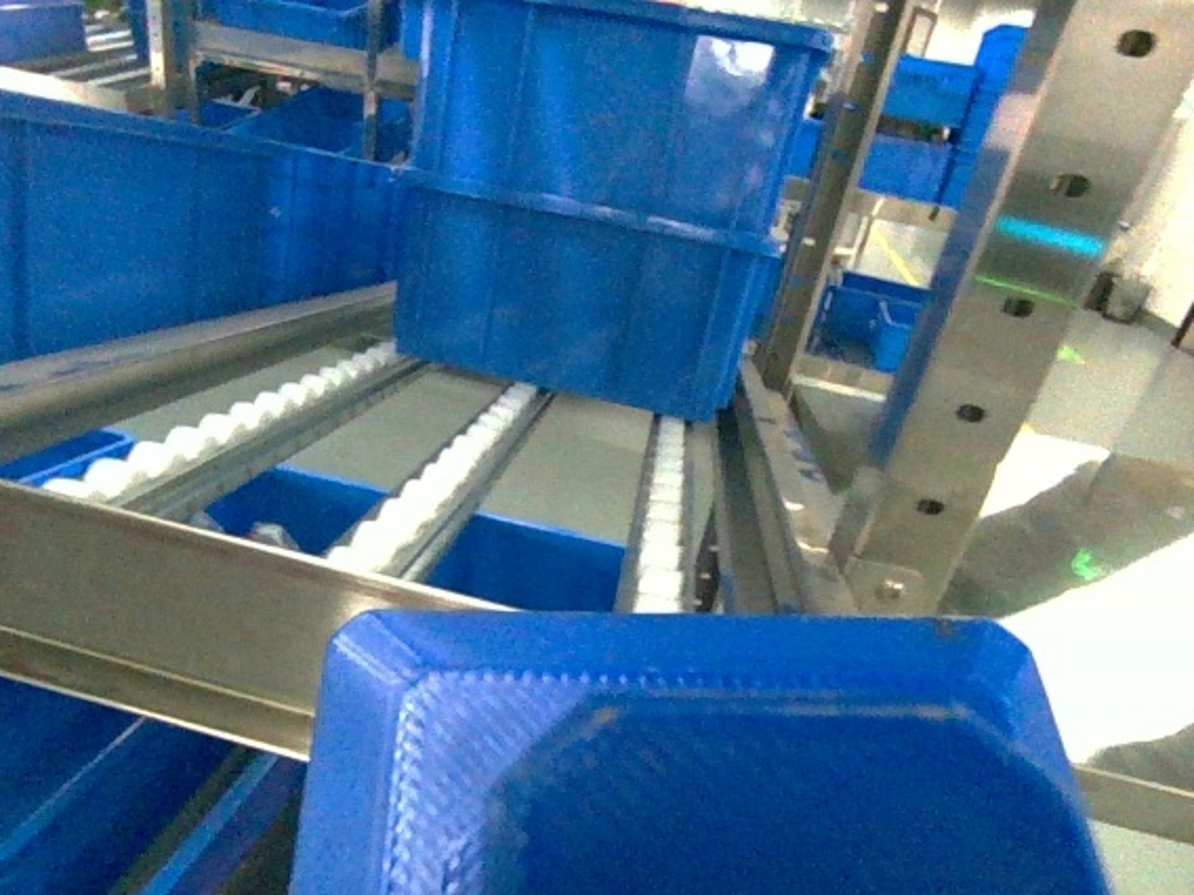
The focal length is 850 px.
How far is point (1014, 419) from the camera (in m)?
0.38
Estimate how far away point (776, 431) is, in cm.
71.2
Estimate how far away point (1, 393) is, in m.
0.46
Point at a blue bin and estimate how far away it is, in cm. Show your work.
Pixel: (602, 146)
Edges: (415, 156), (769, 227)
Size in pixels = sqrt((769 - 415)**2 + (227 - 156)**2) = 361 px
True size ~ 31.5 cm
Depth = focal length * true size / size in pixels = 850 * 31.5 / 361 = 74.2 cm
